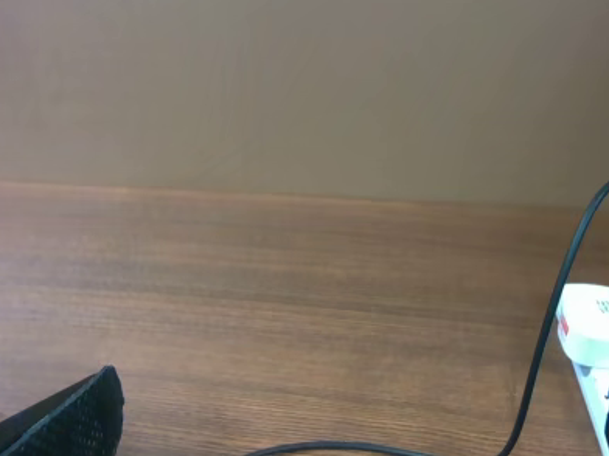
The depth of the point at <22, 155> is 0.720 m.
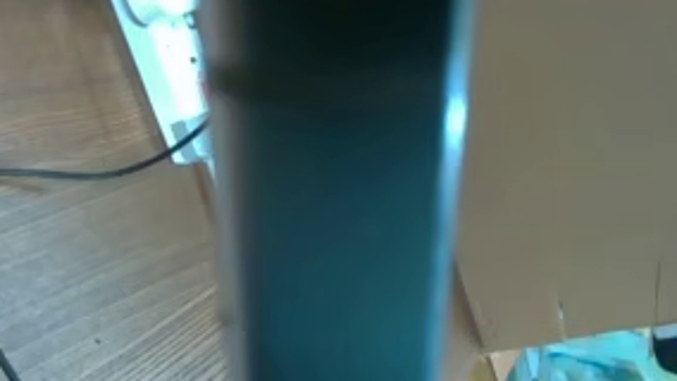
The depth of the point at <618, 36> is 0.806 m.
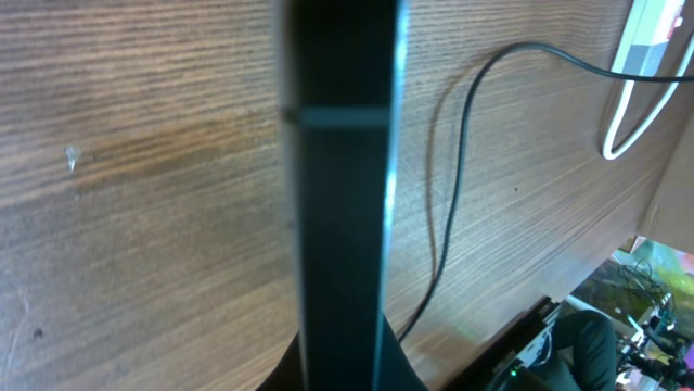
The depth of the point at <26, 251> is 0.118 m.
